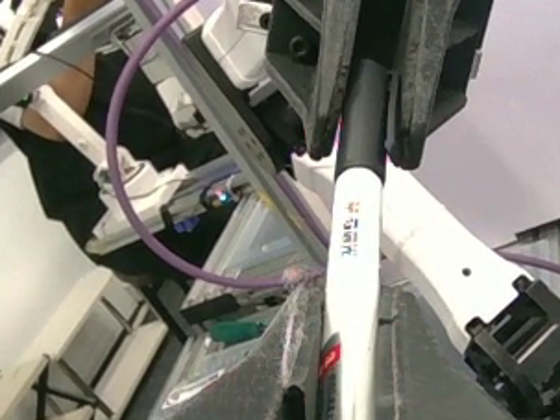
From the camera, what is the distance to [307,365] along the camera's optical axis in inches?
4.12

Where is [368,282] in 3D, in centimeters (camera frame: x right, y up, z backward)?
(1.6, -1.3, -14.3)

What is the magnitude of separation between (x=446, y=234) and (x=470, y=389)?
47.9cm

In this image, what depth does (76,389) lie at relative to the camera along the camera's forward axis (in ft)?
8.472

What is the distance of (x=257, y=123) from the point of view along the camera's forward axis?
2.005ft

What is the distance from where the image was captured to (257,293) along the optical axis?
1.115 metres

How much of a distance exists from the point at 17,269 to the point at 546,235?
2.290 meters

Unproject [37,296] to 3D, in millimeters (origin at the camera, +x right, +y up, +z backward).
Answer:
(-796, -292, -2835)

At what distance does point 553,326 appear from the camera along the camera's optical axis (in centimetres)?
52.8

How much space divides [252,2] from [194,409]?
1.362 ft

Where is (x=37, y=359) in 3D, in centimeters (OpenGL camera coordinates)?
(-69.1, -43.7, -246.1)

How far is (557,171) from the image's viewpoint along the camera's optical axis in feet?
2.658

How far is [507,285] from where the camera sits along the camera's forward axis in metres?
0.544

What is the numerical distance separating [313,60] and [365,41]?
4.1cm

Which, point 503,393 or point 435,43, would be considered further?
point 503,393

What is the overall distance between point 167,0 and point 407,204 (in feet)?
1.174

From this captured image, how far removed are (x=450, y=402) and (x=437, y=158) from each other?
77.3 centimetres

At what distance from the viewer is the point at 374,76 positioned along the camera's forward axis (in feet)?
0.640

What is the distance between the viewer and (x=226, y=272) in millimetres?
1198
